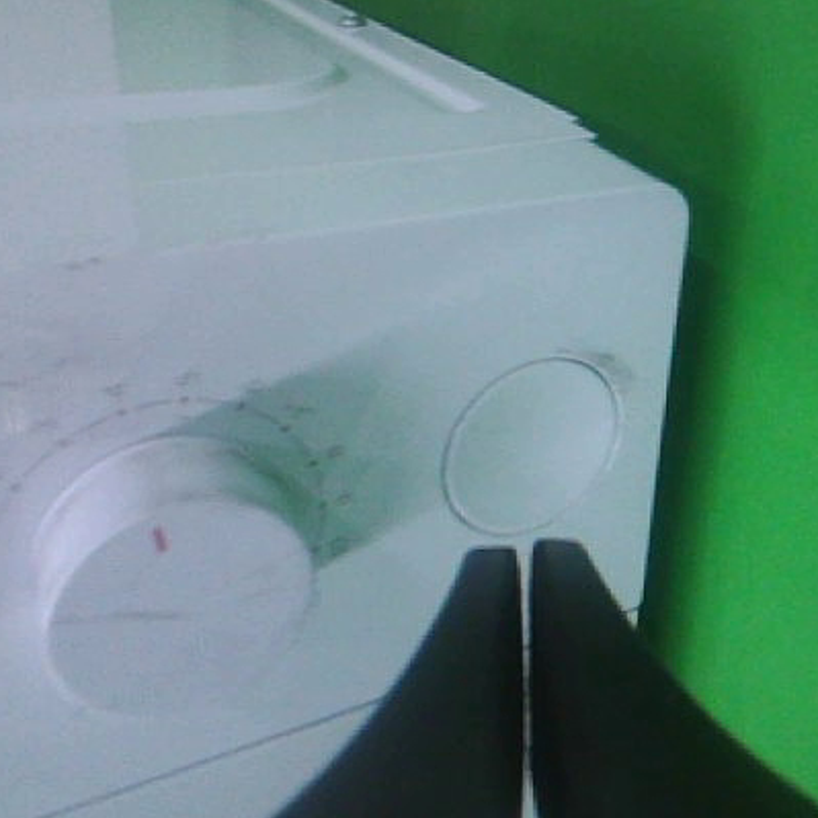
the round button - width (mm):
36
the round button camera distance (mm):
180
